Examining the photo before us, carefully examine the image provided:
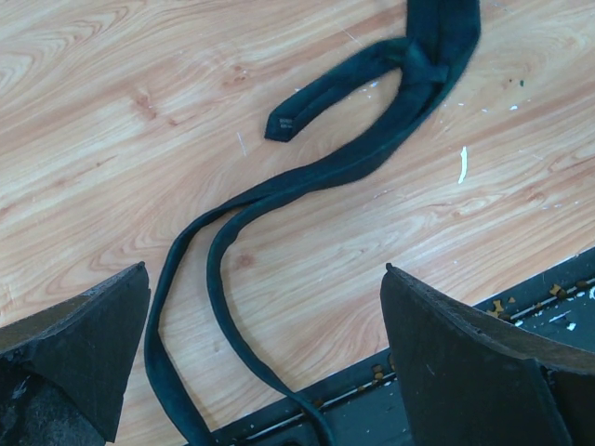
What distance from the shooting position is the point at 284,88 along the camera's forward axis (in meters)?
0.366

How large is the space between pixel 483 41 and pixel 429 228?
0.602ft

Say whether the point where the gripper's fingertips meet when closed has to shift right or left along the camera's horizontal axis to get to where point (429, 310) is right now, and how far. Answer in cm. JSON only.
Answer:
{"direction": "right", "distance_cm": 4.7}

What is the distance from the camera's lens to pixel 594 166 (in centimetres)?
36.6

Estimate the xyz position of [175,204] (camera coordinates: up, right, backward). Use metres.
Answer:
(0.016, -0.108, -0.346)

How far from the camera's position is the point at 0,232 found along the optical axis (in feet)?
1.101

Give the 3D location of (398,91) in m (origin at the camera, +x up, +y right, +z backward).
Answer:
(0.119, 0.090, -0.369)

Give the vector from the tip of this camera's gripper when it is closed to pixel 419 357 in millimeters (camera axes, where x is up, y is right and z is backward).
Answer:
(-19, 46, 34)

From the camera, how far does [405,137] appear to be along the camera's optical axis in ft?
1.185

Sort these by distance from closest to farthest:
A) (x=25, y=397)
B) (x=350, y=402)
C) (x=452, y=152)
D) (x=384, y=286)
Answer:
(x=25, y=397) → (x=384, y=286) → (x=350, y=402) → (x=452, y=152)

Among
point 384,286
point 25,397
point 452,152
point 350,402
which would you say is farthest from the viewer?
point 452,152

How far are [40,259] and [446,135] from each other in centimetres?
37.5

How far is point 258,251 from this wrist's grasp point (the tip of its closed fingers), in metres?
0.196

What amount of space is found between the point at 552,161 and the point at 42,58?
0.475 m

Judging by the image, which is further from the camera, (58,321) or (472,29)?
(472,29)

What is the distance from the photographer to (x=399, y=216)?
0.353m

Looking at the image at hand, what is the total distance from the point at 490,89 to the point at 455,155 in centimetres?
7.1

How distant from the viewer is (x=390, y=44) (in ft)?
1.218

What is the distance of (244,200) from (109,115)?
0.149 m

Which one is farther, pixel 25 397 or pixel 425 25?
pixel 425 25

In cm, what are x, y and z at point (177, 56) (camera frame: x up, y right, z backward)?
(15.6, -11.2, -36.7)

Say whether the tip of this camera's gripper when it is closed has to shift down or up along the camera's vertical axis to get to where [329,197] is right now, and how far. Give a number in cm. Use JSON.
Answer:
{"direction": "up", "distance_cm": 4.1}

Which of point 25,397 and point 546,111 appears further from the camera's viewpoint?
point 546,111

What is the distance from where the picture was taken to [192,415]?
0.318 m

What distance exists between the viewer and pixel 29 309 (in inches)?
12.88

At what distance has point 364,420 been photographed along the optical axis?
32.7cm

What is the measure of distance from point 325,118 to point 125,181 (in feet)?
0.617
